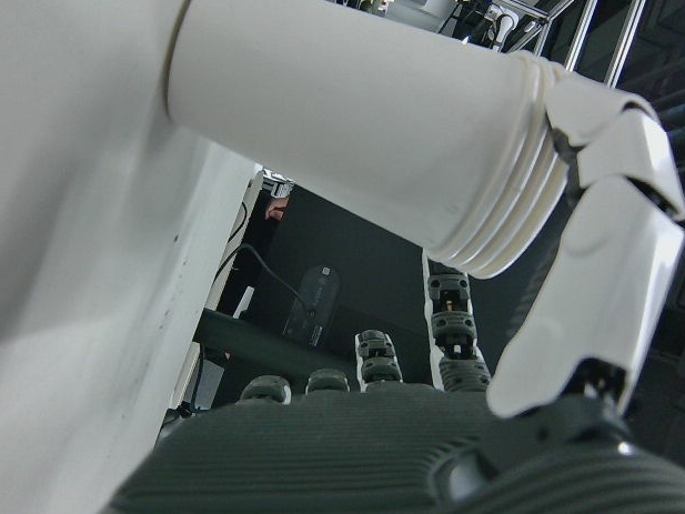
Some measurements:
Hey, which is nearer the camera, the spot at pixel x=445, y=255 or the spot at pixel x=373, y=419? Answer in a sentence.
The spot at pixel x=373, y=419 is the nearer one.
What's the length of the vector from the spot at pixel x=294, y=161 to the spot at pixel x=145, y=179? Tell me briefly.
Close to 52 millimeters.
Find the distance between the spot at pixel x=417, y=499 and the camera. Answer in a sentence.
The depth is 69 millimeters.
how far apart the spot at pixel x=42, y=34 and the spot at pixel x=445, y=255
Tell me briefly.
Somewhere around 126 millimeters.
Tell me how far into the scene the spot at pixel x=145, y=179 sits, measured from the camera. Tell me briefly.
Somewhere near 175 millimeters.
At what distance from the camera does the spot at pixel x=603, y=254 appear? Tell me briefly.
76 millimeters from the camera.
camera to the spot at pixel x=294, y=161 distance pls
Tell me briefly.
Maybe 168 millimeters.
